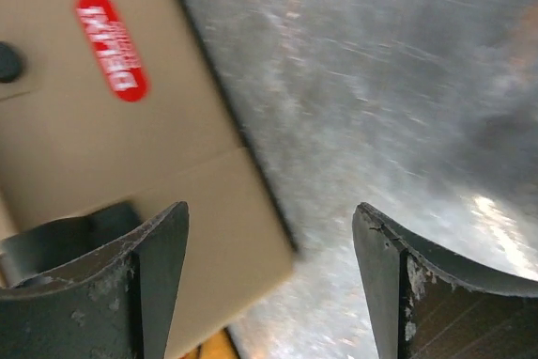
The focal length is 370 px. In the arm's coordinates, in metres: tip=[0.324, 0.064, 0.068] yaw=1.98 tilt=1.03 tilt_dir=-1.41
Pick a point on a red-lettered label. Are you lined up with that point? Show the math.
Red-lettered label: at (116, 54)
Spot straight below the gripper: (370, 163)
Error right in the image ≈ -0.169 m
Error up in the image ≈ 0.011 m
Image right, in the arm's axes = (cos(yaw), sin(yaw)) = (cos(1.98), sin(1.98)) = (-0.398, 0.917)
Image up, in the arm's axes = (-sin(yaw), cos(yaw)) = (-0.917, -0.398)
Move = error right × image right + error up × image up = -0.169 × (-0.398, 0.917) + 0.011 × (-0.917, -0.398) = (0.057, -0.159) m
New position = tip + move = (0.324, 0.064) + (0.057, -0.159) = (0.381, -0.095) m
Length of the move = √(0.057² + (-0.159)²) = 0.169 m
Lined up (within 0.02 m)? 0.169 ≥ 0.02, so no
